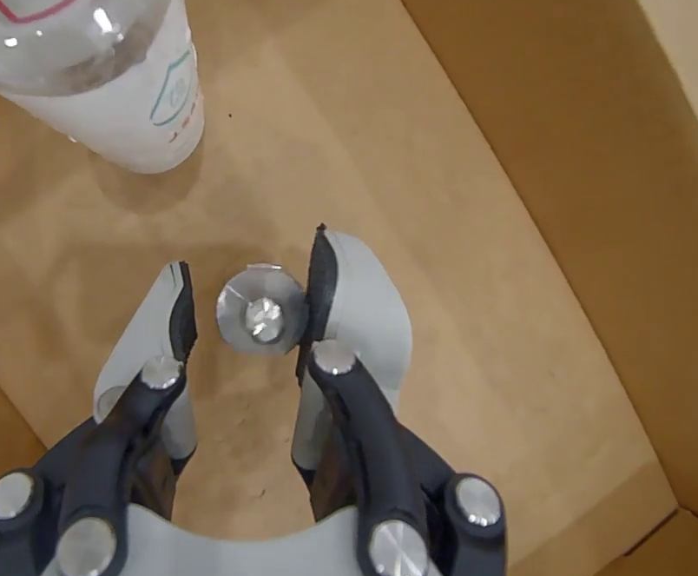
depth offset the surface at (523, 547) relative to the surface at (110, 529) (inches) ... 5.6
the surface at (319, 76) depth (inches) ... 5.8
3D dist the surface at (110, 529) to the surface at (528, 463) (inches) ... 7.0
